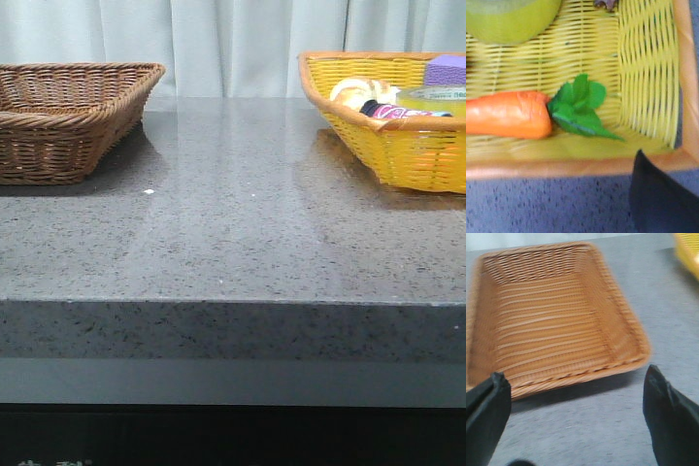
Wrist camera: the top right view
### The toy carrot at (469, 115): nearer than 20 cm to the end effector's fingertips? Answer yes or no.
yes

